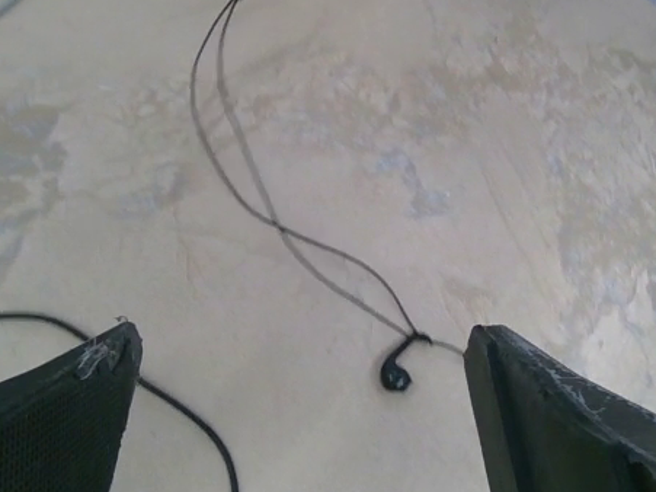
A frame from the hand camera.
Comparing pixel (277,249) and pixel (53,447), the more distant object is pixel (277,249).
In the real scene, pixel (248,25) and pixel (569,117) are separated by 248 millimeters, point to point.
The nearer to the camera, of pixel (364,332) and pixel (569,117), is pixel (364,332).
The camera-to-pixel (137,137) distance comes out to 369 millimeters.
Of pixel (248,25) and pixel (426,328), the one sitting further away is pixel (248,25).
